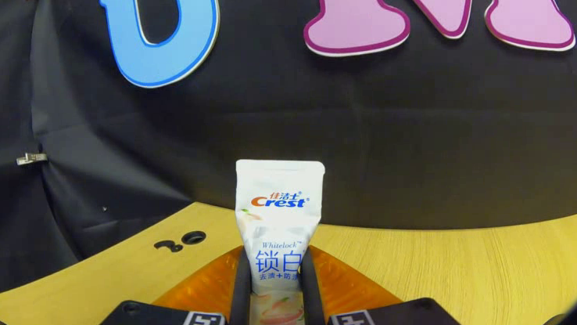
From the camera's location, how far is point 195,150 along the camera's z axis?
448 millimetres

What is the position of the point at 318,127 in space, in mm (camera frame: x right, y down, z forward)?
(40, -52, 331)

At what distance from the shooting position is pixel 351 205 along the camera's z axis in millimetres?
397

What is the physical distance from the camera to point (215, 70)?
32.6 cm

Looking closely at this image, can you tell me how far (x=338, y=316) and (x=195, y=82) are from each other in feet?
1.237

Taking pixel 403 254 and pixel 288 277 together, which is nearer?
pixel 288 277

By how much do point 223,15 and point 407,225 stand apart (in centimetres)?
45.7

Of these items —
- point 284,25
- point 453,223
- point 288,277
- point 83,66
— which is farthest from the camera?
point 83,66

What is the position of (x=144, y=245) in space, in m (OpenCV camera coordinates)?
(-0.291, 0.203, 0.436)

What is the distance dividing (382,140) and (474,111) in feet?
0.424

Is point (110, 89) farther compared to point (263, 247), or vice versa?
point (110, 89)

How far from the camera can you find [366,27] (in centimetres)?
23.1

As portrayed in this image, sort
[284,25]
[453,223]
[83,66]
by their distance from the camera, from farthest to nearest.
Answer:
[83,66] > [453,223] > [284,25]

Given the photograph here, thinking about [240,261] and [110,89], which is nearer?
[240,261]

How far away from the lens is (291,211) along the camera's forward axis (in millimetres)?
132

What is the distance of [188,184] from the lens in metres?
0.534

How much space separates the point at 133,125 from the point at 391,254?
1.851ft

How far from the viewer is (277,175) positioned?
0.448 ft

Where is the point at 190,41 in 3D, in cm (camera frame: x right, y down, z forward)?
(-13.9, -19.4, 30.2)

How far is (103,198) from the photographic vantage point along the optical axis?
0.586 m

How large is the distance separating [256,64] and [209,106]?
0.378 ft

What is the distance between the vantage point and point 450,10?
0.597 ft

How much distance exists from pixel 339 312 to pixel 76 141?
0.743 meters
